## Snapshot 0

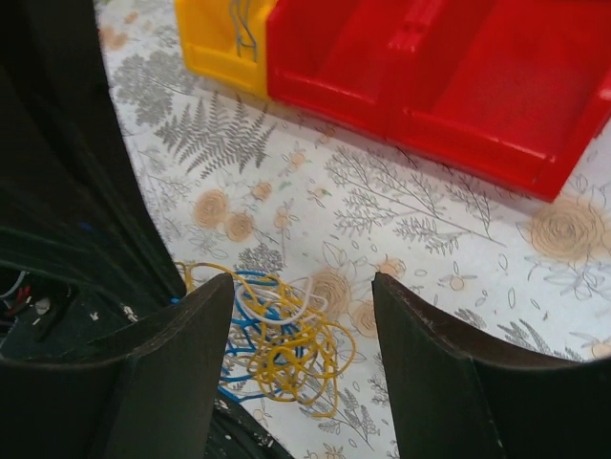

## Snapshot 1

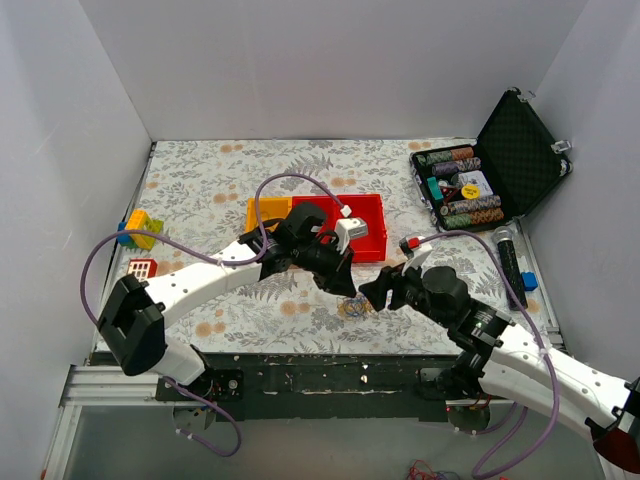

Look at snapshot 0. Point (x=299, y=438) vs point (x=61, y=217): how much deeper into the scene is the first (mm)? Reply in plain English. Measured from the camera, point (x=299, y=438) sits behind point (x=61, y=217) by 164 mm.
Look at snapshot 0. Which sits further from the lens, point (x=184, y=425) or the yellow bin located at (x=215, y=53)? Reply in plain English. When the yellow bin located at (x=215, y=53) and point (x=184, y=425) are compared by camera distance, the farther is the yellow bin located at (x=215, y=53).
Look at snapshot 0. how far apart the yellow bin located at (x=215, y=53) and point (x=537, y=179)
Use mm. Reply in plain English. The distance of the yellow bin located at (x=215, y=53) from point (x=537, y=179) is about 298 mm.
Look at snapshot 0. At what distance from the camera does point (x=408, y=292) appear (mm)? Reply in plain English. The distance from the camera to point (x=408, y=292) comes out to 119 mm.
